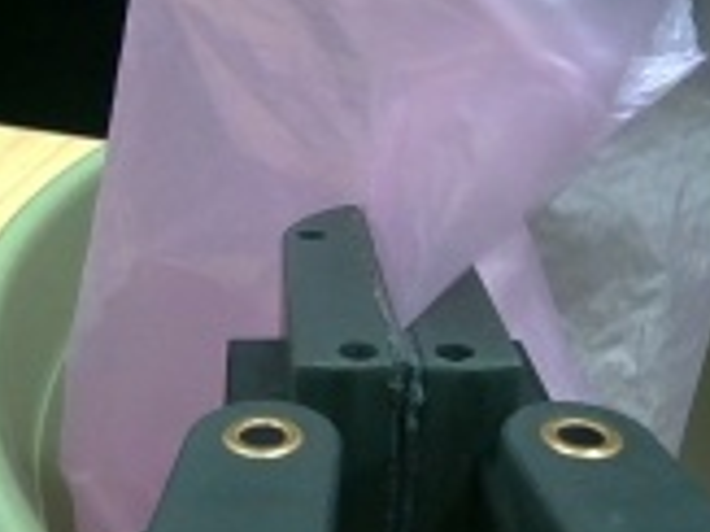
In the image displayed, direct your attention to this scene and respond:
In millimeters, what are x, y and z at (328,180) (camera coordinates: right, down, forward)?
(-4, -12, 130)

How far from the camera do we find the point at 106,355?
0.160m

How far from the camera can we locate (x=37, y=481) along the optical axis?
16.2cm

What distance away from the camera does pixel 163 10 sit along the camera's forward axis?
0.145 m

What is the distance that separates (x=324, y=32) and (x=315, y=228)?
1.22 inches

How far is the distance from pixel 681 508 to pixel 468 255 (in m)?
0.045

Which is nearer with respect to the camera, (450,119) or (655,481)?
(655,481)

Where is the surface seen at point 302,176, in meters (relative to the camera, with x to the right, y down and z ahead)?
(-0.008, -0.012, 0.132)

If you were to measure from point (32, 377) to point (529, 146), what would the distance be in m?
0.108

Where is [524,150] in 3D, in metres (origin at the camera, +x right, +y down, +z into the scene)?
(0.019, -0.013, 0.111)

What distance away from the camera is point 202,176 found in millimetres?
144

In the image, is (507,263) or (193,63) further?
(193,63)

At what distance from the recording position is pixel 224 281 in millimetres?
142

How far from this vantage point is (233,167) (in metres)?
0.139

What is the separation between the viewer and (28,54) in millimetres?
1370

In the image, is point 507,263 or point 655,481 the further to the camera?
point 507,263

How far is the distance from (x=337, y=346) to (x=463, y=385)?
12 mm

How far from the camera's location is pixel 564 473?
72 millimetres

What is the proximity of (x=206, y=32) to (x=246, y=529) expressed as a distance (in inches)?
3.73

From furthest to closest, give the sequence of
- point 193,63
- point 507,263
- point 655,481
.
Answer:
1. point 193,63
2. point 507,263
3. point 655,481

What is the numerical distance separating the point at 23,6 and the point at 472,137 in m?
1.361

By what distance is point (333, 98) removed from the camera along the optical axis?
12.9 centimetres

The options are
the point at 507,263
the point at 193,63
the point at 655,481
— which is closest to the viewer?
the point at 655,481
